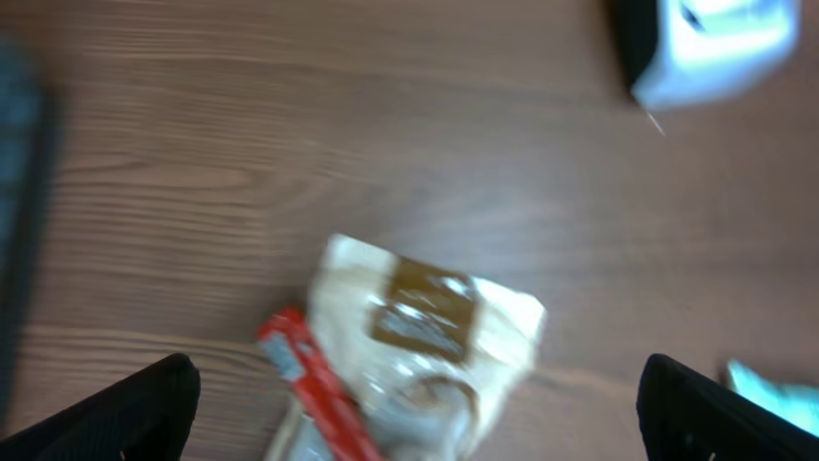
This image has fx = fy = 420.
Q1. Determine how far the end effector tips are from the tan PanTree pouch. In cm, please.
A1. 18.0 centimetres.

